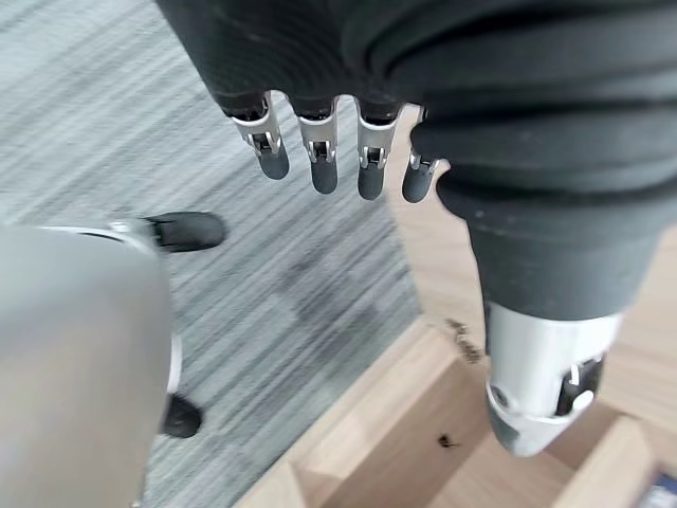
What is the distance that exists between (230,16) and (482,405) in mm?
861

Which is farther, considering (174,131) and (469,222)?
(174,131)

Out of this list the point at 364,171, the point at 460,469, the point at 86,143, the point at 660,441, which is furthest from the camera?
the point at 460,469

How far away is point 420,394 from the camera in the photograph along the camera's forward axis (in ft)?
2.324

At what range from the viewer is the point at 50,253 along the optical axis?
0.191m

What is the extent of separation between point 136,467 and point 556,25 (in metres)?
0.244

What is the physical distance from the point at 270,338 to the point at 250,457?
0.244 m

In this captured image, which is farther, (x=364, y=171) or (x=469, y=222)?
(x=364, y=171)

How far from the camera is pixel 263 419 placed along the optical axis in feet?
2.190

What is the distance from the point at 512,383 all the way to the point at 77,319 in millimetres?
203

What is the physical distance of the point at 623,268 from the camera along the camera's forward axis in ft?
0.174

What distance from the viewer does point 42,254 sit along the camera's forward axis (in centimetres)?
18.6

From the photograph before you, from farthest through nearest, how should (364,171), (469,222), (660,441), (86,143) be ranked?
(86,143) → (660,441) → (364,171) → (469,222)

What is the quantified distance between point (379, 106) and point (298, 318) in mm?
579

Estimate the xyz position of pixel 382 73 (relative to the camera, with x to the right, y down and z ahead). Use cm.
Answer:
(0.7, -3.6, 6.2)

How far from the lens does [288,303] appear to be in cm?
66.2

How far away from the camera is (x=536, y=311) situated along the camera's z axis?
62 mm

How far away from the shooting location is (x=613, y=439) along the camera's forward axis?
1.234ft

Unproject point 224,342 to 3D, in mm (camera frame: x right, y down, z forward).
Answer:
(-223, 136, 624)

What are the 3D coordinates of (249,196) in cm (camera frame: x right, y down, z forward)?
(-17.4, -13.6, 61.5)

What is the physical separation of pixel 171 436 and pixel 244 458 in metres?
0.147

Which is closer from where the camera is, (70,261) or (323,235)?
(70,261)

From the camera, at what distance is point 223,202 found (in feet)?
1.970
